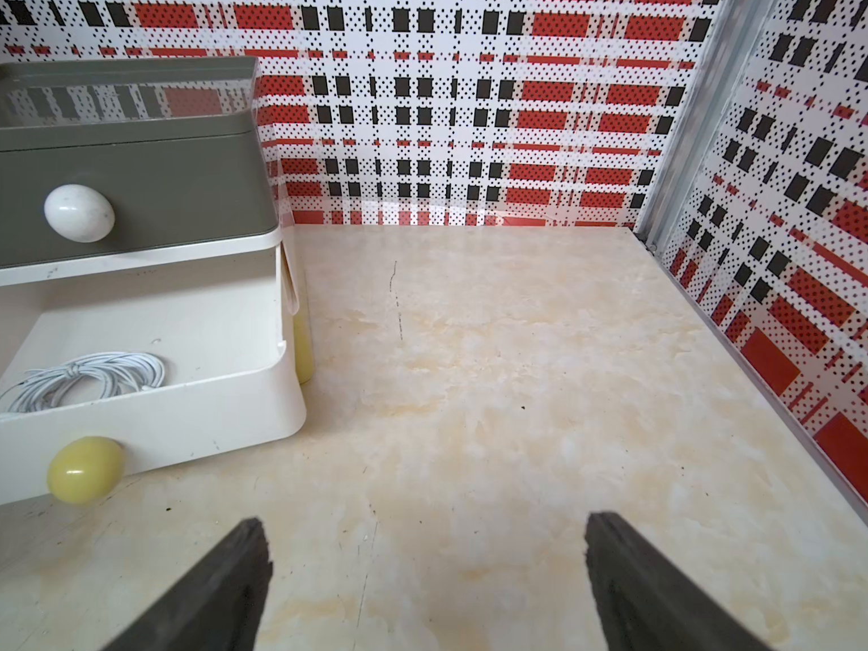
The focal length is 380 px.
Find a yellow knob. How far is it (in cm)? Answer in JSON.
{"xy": [87, 465], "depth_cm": 18.0}
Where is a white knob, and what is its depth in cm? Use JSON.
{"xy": [79, 212], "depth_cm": 20.4}
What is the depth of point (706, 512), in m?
0.28
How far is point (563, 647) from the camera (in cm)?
22.3
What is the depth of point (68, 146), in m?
0.20
